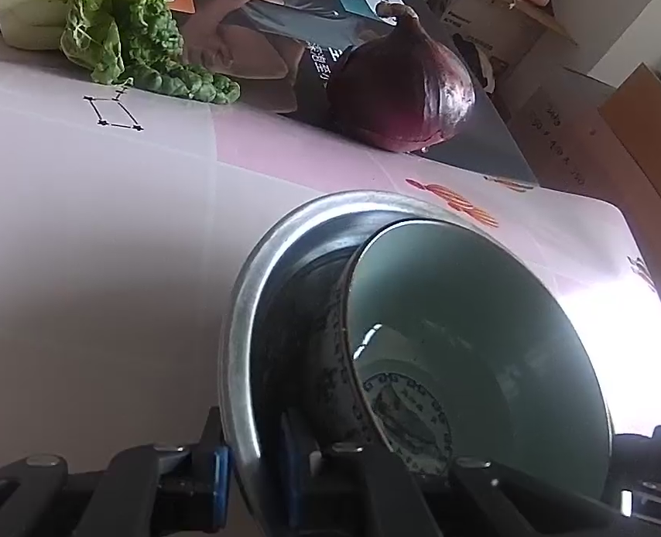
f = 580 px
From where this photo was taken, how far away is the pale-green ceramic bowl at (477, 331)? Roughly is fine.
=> 21 centimetres, roughly.
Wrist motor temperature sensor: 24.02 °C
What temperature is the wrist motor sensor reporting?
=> The wrist motor sensor reports 24.02 °C.
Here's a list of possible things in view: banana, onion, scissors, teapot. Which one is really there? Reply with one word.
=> Onion
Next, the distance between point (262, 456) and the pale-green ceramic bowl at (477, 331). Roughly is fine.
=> It's about 11 centimetres.
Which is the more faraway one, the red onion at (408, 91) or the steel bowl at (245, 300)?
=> The red onion is farther.
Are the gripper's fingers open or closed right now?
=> They look open
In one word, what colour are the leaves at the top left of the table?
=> Green
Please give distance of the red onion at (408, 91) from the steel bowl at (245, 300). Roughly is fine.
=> roughly 26 centimetres
